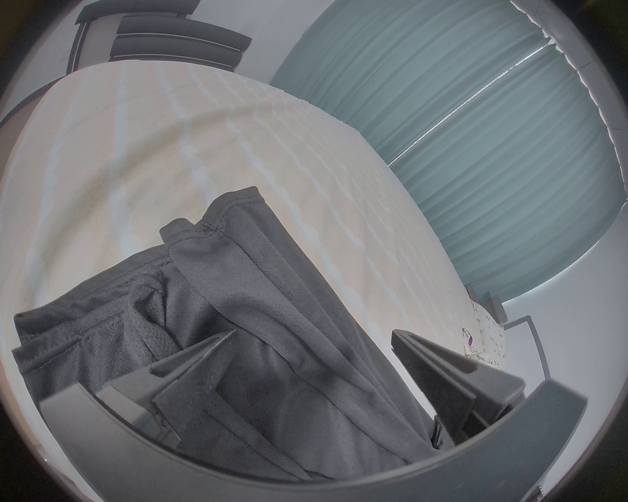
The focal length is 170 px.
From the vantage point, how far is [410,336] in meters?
0.080

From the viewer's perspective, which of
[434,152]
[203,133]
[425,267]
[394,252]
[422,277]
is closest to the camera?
[203,133]

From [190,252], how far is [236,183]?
92 millimetres

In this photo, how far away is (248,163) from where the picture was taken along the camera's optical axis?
0.592 ft

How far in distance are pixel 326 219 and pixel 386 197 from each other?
1.170ft

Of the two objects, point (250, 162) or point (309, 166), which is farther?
point (309, 166)

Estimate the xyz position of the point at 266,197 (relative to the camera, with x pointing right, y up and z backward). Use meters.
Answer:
(-0.049, 0.056, -0.172)

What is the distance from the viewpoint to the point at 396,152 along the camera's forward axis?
1161 mm

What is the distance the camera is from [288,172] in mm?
221

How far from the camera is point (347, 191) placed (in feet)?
1.022

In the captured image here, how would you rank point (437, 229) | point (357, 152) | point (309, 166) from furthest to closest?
point (437, 229), point (357, 152), point (309, 166)

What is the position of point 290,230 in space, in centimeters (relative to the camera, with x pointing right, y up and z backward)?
(-2.2, 2.1, -17.3)

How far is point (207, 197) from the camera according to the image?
12.9 cm

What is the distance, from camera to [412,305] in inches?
10.88

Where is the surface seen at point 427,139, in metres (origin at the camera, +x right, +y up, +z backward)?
(0.878, 0.851, -0.988)

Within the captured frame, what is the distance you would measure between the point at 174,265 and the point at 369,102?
169.4cm

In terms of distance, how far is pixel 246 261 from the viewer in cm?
11.3

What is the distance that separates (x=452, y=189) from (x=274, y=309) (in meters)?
1.520

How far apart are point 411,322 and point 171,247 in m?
0.320

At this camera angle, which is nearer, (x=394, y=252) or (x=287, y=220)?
(x=287, y=220)

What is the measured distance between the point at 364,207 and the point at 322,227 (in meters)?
0.158

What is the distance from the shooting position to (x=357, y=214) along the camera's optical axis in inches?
11.44

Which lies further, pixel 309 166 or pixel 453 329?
pixel 453 329
